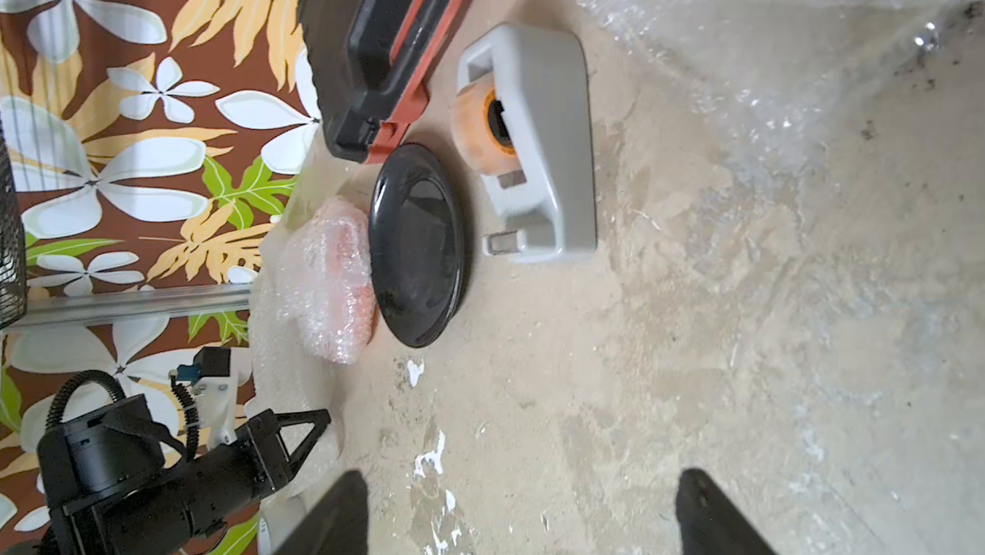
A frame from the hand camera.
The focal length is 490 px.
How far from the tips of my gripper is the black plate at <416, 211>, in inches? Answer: 12.5
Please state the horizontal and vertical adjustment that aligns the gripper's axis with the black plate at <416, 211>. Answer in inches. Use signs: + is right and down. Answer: (-3.3, 3.3)
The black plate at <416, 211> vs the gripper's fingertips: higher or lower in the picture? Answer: higher
